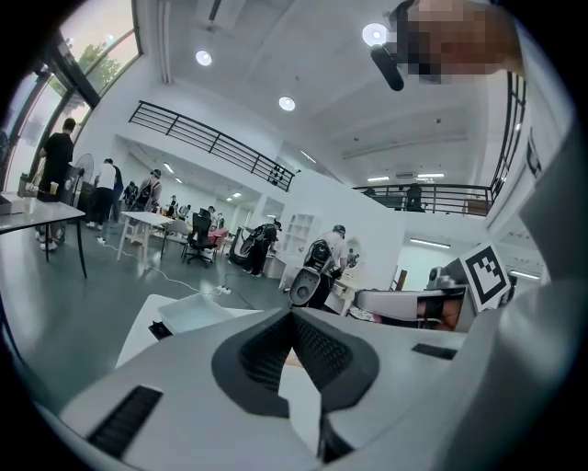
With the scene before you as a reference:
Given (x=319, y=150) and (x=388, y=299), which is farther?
(x=319, y=150)

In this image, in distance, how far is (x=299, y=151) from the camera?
5.322 metres

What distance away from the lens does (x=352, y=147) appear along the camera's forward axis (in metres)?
5.175

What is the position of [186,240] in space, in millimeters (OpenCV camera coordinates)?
(-2326, 135, 2555)

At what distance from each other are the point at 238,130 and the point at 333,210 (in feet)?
13.740

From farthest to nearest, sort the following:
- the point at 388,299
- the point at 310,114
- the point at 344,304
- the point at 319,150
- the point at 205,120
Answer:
the point at 319,150 > the point at 310,114 > the point at 205,120 > the point at 344,304 > the point at 388,299

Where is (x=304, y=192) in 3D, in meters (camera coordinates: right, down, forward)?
(0.337, -1.303, 4.223)

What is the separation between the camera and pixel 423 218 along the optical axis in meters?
2.996

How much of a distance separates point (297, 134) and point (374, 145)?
3.176m

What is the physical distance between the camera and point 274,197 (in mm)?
4996

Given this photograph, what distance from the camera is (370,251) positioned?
2.324 meters

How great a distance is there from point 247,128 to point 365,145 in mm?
4655

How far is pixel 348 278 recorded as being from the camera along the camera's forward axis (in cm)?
232.5

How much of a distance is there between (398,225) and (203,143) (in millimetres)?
5507

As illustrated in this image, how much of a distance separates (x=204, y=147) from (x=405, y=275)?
692.6 centimetres

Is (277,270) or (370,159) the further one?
(370,159)

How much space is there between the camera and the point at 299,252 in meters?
3.384

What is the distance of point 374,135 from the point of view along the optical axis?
4.212 metres

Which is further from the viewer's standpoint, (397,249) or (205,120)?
(205,120)

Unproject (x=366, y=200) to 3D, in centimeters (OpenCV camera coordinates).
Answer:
(156.6, -74.2, 275.8)

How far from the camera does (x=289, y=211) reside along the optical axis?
4.366m

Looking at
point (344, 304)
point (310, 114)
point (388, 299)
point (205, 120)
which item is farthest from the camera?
point (310, 114)

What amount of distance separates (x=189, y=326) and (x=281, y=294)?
2.616 m
